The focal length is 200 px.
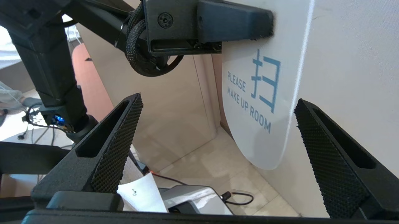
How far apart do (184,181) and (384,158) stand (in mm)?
869

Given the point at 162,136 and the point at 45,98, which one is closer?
the point at 45,98

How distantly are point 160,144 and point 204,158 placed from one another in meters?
0.27

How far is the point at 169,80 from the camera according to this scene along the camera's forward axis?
73.0 centimetres

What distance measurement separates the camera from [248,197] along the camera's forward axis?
923 mm

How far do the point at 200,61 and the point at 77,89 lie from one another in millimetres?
403

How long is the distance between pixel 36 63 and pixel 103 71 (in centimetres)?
27.6

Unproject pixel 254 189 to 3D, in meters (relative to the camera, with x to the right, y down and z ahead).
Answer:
(0.250, 0.356, 0.933)

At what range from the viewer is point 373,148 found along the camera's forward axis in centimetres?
37.9

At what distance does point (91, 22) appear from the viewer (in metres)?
0.28

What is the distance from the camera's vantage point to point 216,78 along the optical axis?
88.9 centimetres

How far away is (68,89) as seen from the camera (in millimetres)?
484

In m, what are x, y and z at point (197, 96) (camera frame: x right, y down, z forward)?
(-0.013, -0.070, 0.838)

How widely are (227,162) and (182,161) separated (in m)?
0.27

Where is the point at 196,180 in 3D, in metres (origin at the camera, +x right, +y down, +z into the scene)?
(-0.018, 0.353, 1.052)

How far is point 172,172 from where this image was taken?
3.712ft

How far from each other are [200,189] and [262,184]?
11.59 inches

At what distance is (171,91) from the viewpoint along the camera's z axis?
0.77 meters

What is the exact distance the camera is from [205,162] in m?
1.09

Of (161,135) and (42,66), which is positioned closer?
(42,66)
